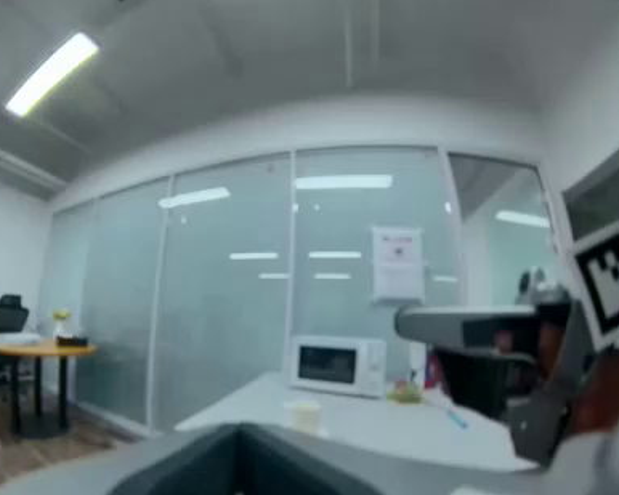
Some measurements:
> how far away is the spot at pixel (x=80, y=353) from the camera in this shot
1.07 meters
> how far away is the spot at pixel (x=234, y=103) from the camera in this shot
2.11 meters
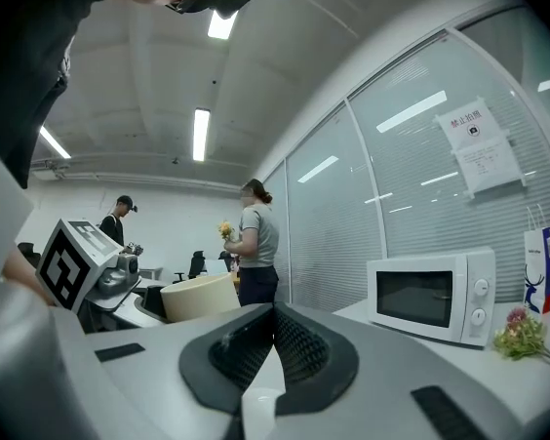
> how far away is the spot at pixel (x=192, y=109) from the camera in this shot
2.13 meters
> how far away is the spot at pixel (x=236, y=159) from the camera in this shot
3.49 meters
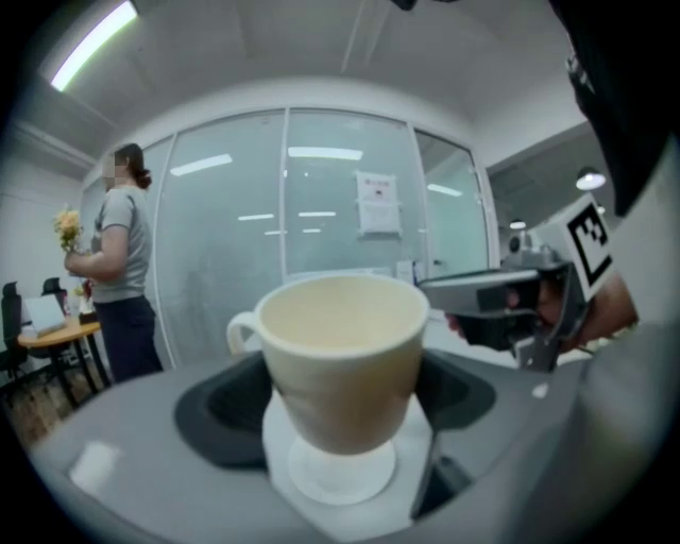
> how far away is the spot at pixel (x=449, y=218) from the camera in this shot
1.42 meters
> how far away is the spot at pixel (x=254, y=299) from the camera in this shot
0.93 meters
